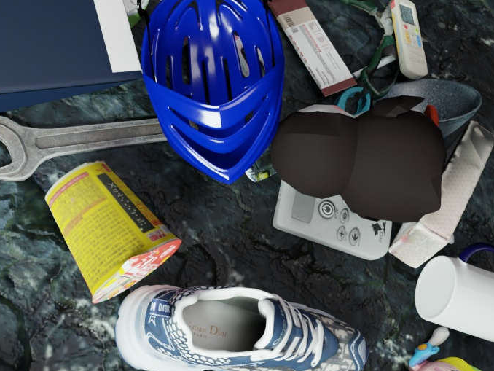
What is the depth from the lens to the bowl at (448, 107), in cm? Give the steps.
Edges: (396, 83), (461, 127)
Actual size parallel to the image plane ≈ 10.1 cm
Apparent size = √((461 − 396)² + (127 − 83)²) = 78 px
Focal length ≈ 670 px
Depth = focal length × actual size / apparent size = 670 × 10.1 / 78 = 86.8 cm
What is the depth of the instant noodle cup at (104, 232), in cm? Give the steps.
Edges: (70, 170), (143, 278)
Actual size parallel to the image plane ≈ 12.7 cm
Apparent size = √((143 − 70)² + (278 − 170)²) = 130 px
Depth = focal length × actual size / apparent size = 670 × 12.7 / 130 = 65.5 cm
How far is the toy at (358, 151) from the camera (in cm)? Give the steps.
Edges: (270, 154), (446, 154)
Actual size parallel to the image plane ≈ 19.4 cm
Apparent size = 446 − 270 = 176 px
Depth = focal length × actual size / apparent size = 670 × 19.4 / 176 = 73.9 cm
